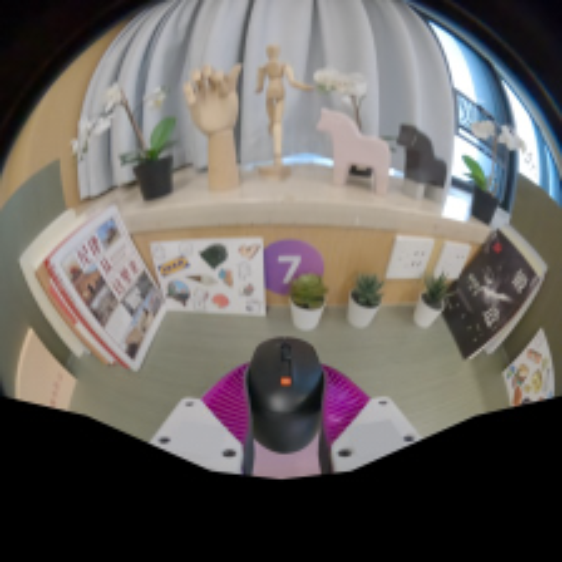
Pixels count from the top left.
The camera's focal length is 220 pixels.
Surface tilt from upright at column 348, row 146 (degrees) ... 1
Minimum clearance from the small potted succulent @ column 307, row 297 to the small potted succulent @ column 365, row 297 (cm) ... 4.2
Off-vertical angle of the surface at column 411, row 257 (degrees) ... 1
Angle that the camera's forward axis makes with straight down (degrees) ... 51
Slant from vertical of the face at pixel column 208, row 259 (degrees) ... 9
